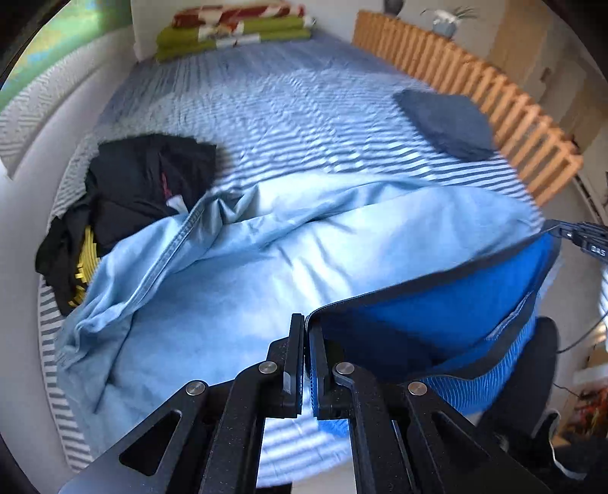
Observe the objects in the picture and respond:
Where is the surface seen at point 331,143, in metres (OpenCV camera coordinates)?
(0.052, -0.231, 0.427)

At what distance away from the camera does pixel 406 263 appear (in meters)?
0.315

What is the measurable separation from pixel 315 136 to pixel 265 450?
1.766 feet

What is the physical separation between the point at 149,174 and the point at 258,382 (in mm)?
363

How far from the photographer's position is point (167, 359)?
0.820 feet

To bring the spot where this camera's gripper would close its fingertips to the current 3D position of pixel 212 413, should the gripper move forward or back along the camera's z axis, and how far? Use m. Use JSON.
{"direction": "back", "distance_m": 0.071}

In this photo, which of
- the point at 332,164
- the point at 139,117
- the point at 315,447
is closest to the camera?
the point at 315,447

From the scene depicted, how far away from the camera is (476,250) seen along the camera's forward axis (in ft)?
1.019

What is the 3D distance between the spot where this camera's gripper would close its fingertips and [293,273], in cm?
17.9

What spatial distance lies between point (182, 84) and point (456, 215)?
37.00 inches

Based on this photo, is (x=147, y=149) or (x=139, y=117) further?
(x=139, y=117)

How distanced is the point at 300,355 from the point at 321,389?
2.0 cm

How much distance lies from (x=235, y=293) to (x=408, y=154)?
439mm

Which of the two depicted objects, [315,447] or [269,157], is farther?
[269,157]

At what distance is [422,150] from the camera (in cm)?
44.5

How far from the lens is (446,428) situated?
0.047m

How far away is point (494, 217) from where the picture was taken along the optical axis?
31.4cm

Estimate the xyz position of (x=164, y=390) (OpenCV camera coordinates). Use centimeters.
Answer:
(-18.6, 17.3, 23.2)

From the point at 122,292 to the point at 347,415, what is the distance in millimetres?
278

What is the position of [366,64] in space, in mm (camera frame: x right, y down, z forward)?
(266, -843, 725)

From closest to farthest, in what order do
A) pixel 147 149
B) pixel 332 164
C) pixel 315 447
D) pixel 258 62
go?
1. pixel 315 447
2. pixel 147 149
3. pixel 332 164
4. pixel 258 62

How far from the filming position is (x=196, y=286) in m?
0.294

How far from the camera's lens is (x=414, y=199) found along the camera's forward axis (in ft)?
1.014

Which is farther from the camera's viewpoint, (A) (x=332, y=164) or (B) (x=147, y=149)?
(A) (x=332, y=164)

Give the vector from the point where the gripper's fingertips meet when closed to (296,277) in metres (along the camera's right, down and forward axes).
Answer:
(-0.011, -0.010, 0.176)

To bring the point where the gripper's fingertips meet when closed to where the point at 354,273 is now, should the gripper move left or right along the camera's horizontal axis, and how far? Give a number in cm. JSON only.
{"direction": "right", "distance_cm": 6.7}

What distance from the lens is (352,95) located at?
0.533m
